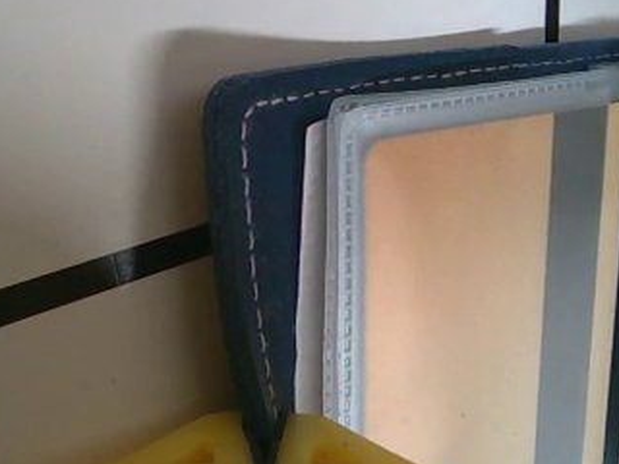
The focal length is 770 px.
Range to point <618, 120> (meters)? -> approximately 0.123 meters
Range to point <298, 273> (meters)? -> approximately 0.090 meters
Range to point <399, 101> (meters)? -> approximately 0.092 meters
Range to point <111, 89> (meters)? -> approximately 0.077 meters
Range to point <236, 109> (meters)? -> approximately 0.081 meters
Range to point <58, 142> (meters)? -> approximately 0.074 meters
